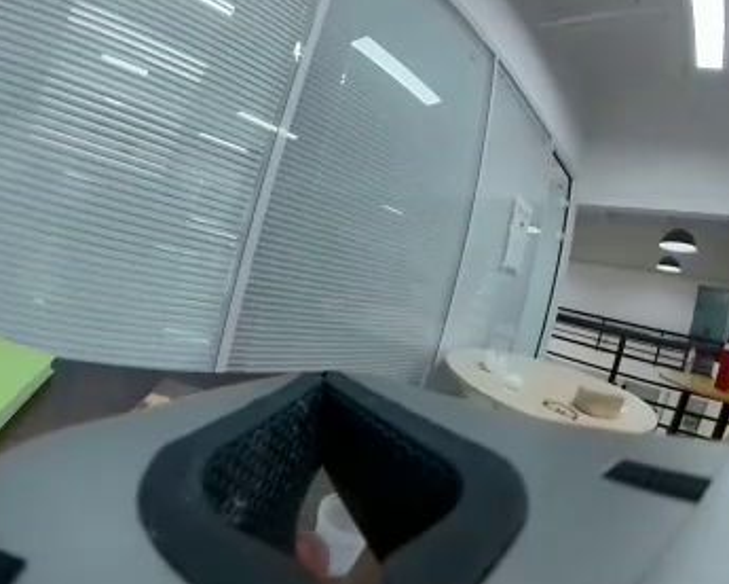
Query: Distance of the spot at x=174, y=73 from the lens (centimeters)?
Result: around 55.8 cm
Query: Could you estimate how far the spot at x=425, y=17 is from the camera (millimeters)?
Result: around 1046 mm
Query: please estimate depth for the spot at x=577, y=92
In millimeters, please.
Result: around 2687 mm
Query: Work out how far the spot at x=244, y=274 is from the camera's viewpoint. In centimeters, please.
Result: around 83.4 cm
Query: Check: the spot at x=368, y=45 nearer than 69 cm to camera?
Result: no
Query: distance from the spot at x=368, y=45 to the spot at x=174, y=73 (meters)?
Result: around 0.680 m
